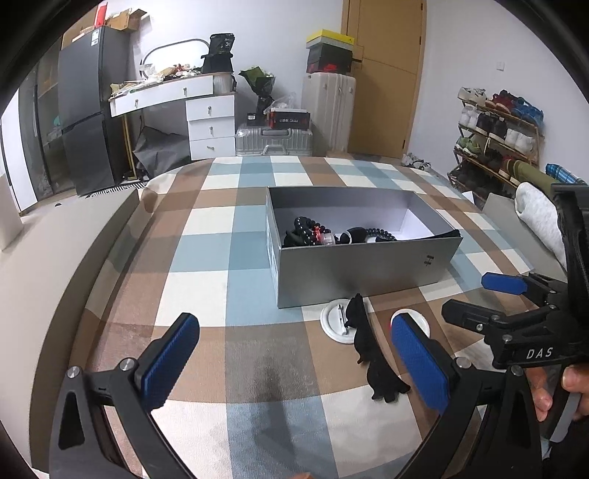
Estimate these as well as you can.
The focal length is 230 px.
depth gap the surface at [161, 179] vs the surface at [194, 271]: 5.8 inches
range delta the surface at [468, 127] minus the surface at [296, 267]: 34.4 inches
depth of the surface at [351, 161]: 20.7 inches
camera-to-surface at [269, 146] distance: 50.4 inches
depth at the surface at [154, 171]: 56.4 inches
dist the surface at [194, 271] to the surface at [161, 179]: 10.3 inches
